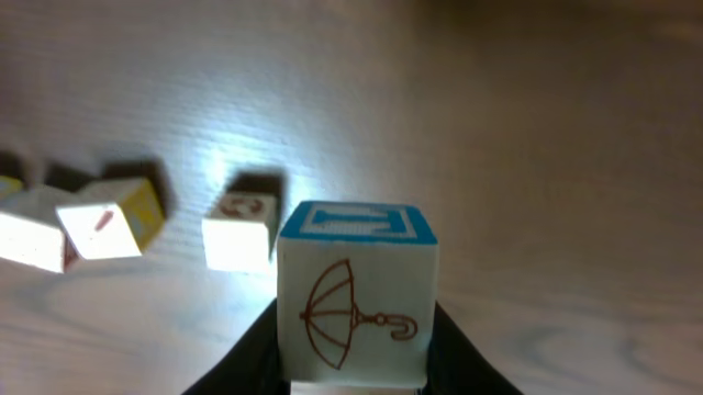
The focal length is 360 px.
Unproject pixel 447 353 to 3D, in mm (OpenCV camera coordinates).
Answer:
(18, 29, 66)

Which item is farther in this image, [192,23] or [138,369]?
[138,369]

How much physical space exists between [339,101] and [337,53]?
0.022 meters

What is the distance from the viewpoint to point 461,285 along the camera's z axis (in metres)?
0.224

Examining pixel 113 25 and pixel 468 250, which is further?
pixel 468 250

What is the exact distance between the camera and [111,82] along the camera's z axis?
166 mm

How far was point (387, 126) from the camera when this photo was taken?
176mm

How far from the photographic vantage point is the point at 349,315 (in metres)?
0.069

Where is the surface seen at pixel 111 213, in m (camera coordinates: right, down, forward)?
(-0.112, 0.008, 0.167)

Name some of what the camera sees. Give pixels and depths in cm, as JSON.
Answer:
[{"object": "blue-topped umbrella-printed cube", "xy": [357, 291], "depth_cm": 6.8}]

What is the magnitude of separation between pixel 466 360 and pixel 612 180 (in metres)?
0.179

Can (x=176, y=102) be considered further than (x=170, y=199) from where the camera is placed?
No

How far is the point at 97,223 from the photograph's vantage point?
16.9 cm

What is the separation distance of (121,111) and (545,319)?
0.281m

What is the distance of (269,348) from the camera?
0.070 meters

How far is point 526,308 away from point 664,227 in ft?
0.298

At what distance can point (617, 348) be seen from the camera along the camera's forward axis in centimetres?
25.1

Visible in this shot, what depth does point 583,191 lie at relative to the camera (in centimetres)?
19.3
